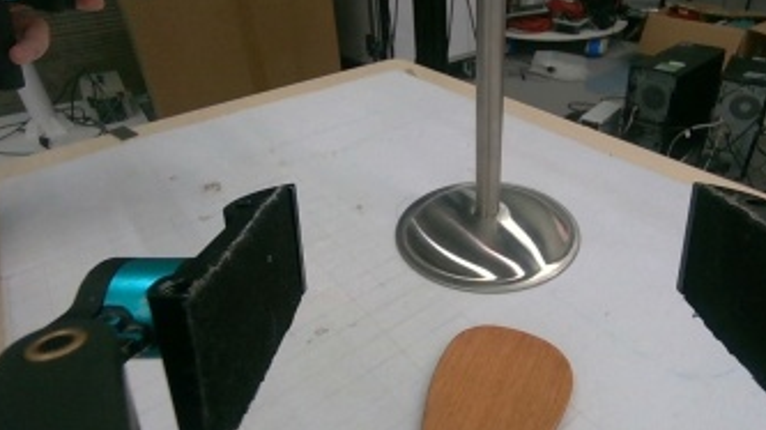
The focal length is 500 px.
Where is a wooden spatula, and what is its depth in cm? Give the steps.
Location: (502, 378)
Opposite edges: (429, 397), (569, 397)
Apparent size = 569 - 429 = 140 px
Actual size: about 7.5 cm
Depth = focal length * actual size / apparent size = 500 * 7.5 / 140 = 26.8 cm
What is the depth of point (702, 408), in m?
0.267
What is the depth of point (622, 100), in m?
2.337
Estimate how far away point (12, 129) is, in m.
2.077
